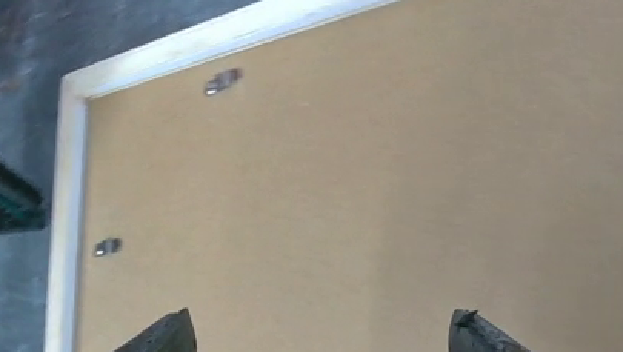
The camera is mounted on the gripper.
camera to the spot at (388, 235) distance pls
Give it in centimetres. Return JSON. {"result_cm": 26.7}
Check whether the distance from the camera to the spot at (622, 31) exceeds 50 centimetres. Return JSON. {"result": false}
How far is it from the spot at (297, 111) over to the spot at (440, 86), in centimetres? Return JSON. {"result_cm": 7.1}
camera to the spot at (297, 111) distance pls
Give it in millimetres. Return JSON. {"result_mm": 309}
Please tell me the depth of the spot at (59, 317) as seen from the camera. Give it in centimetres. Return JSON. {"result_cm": 38.4}
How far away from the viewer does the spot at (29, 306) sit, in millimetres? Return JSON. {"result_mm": 406}
